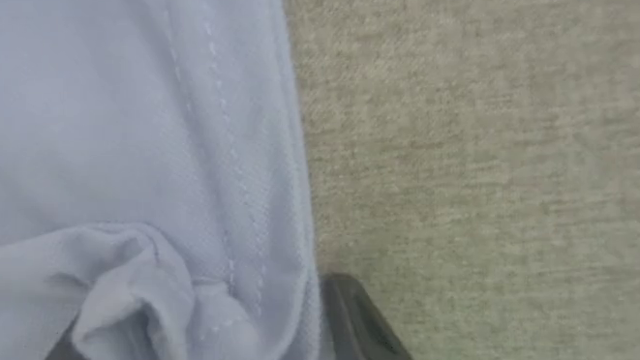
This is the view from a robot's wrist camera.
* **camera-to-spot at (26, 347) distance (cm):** 8.5
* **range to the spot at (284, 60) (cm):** 9.2
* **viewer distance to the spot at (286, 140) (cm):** 9.1
